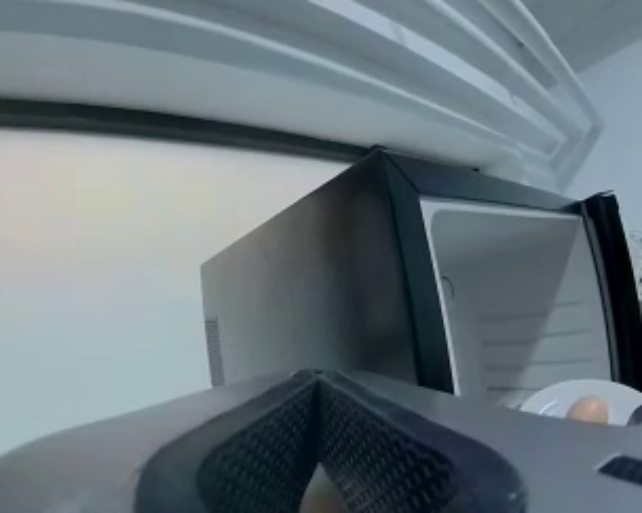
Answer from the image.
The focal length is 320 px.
How much distance separates the camera from the point at (357,476) (m)? Number only. Answer: 0.092
How far away from the viewer does the fridge @ (324,292) sit (m)? Number only. Answer: 0.178
What distance separates the point at (260,315) from the fridge @ (324,292) (m)? Number only. Answer: 0.092
the depth at the point at (545,70) (m)? Number only. Answer: 1.260
Please tell me the depth of the point at (469,421) as seen from the camera. (Unit: m) Number only. Answer: 0.077
So is the point at (469,161) further from the camera than 3 m, would you say? True or false? Answer: False
Estimate the camera's range to the point at (227,216). (Unit: m) Number only. Answer: 0.993
Tell me if the point at (260,315) is beyond 0.35 m from the camera. True or false? Answer: False
